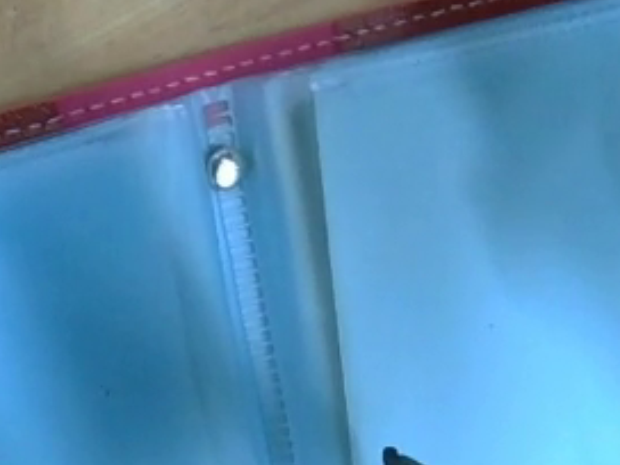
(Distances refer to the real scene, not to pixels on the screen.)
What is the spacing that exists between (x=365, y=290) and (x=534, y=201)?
3.0cm

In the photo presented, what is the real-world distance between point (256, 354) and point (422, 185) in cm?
3.5

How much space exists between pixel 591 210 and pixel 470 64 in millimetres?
32

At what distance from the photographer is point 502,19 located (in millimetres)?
159

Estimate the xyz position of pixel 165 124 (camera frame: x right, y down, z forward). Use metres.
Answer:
(-0.021, -0.015, 0.142)

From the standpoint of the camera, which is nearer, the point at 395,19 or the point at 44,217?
the point at 44,217

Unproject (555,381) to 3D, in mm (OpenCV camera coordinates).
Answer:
(39, 25, 170)

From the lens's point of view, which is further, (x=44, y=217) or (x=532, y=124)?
(x=532, y=124)

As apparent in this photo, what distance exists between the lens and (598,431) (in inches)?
6.90

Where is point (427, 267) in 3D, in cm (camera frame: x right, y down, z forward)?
(1.7, 0.6, 15.7)

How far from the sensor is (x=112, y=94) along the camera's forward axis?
0.472 feet

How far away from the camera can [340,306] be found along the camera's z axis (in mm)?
152

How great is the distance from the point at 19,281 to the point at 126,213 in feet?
0.060

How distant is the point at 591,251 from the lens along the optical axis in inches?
6.63

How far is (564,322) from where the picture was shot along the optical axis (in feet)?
0.553

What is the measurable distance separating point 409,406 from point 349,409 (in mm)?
10

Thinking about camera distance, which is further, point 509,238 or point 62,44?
point 509,238

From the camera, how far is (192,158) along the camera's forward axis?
0.473 ft

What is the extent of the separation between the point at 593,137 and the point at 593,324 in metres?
0.030

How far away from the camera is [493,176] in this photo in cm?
15.9

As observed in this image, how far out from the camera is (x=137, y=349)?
0.142m
